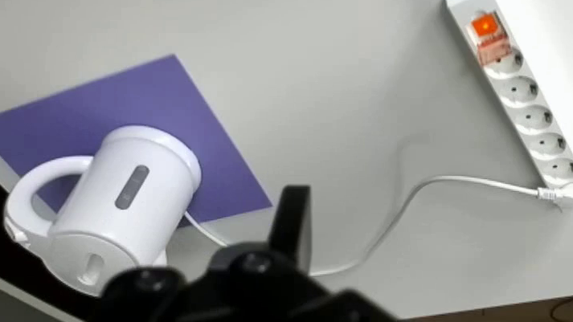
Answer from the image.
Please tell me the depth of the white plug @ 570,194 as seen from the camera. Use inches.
~26.6 inches.
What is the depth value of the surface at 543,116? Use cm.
~63.4 centimetres.
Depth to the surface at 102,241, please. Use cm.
~66.5 centimetres.
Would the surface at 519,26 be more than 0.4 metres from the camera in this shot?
Yes.
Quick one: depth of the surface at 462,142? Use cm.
~70.9 centimetres.
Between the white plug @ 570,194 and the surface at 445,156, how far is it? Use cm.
~15.7 centimetres.
